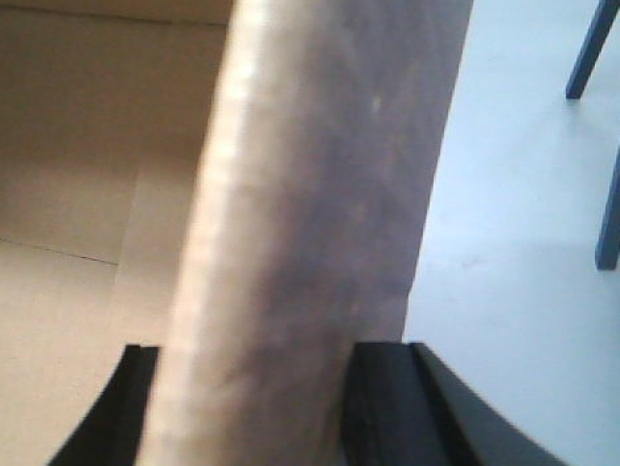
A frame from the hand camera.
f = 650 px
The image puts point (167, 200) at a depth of 329 mm.
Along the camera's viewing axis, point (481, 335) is 1116 mm out.
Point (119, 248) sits 334 mm from the camera.
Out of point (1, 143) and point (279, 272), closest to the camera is point (279, 272).
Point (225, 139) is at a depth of 77 mm.
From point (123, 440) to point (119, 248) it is 260 mm.
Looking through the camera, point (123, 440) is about 86 mm away.
